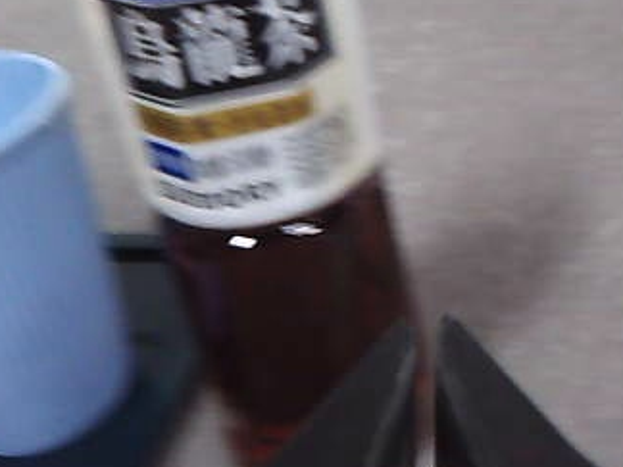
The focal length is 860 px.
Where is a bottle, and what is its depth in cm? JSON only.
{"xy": [220, 8], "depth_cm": 18.3}
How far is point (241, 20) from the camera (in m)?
0.185
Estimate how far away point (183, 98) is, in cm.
19.3
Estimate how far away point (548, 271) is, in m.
0.325
